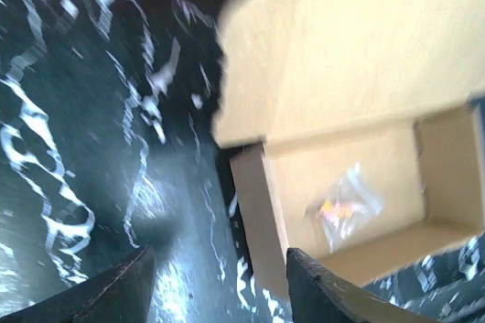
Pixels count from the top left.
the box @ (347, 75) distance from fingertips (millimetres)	119
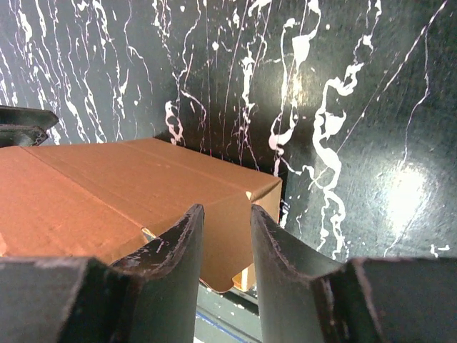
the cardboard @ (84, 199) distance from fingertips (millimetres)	90
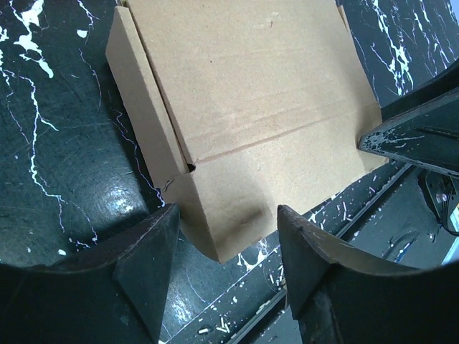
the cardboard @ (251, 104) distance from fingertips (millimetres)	62
